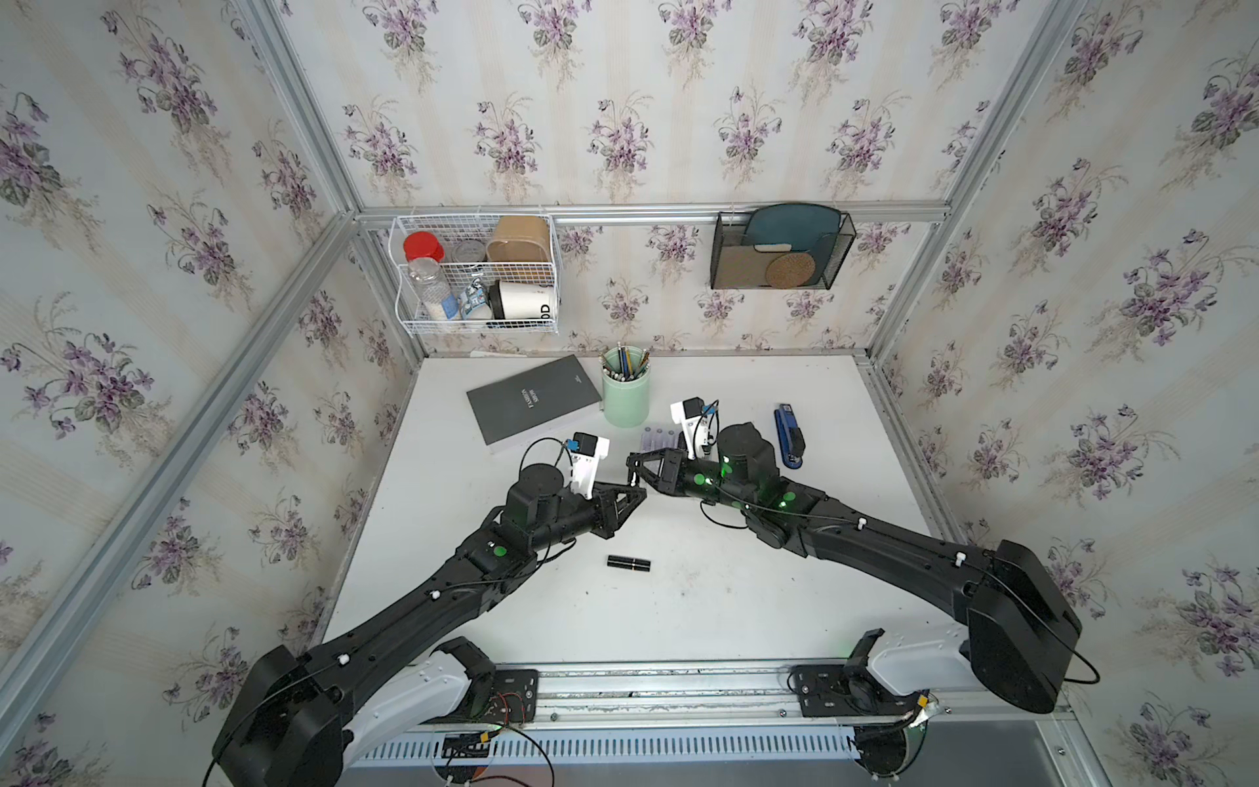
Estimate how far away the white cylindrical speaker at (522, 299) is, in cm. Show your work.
Physical size ~ 12.8 cm
Endpoints: (489, 299), (556, 299)
Apparent size = 556 - 489 = 67 px
Focal length ~ 480 px
Distance = focal length * physical size / apparent size = 480 * 12.8 / 67 = 91.7 cm
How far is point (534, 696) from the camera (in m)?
0.740
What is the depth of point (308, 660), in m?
0.426
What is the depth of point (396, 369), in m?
1.165
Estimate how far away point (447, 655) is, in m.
0.644
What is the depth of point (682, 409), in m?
0.714
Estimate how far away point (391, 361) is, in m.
1.144
